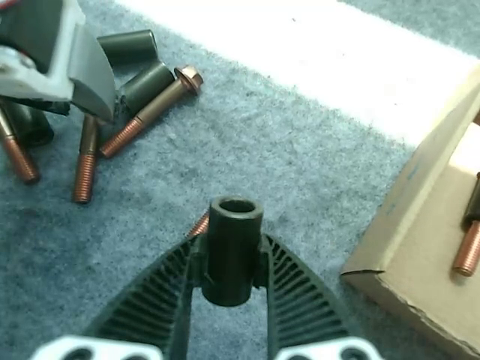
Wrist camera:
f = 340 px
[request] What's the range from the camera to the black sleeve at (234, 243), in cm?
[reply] ~11.4 cm
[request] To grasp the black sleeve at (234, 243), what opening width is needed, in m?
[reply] ~0.019 m
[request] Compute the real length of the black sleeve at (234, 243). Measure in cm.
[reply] ~3.9 cm
